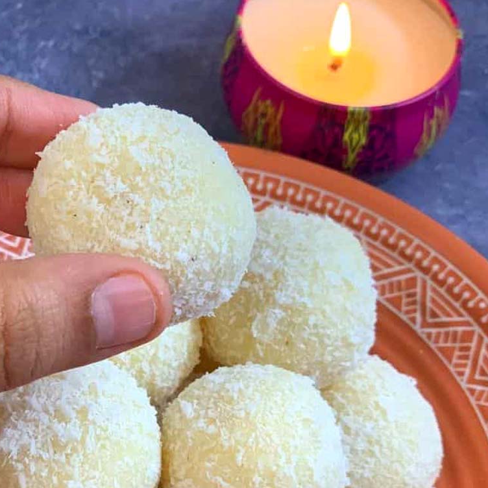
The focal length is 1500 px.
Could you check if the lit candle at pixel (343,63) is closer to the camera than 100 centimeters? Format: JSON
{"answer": true}
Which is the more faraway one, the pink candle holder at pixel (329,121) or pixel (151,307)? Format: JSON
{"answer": "pink candle holder at pixel (329,121)"}
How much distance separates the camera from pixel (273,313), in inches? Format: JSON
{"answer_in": 12.7}
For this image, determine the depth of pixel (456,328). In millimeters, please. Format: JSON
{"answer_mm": 375}
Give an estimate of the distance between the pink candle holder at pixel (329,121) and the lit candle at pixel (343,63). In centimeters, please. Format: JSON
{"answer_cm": 4.4}
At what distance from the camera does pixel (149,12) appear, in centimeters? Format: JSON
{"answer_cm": 49.1}
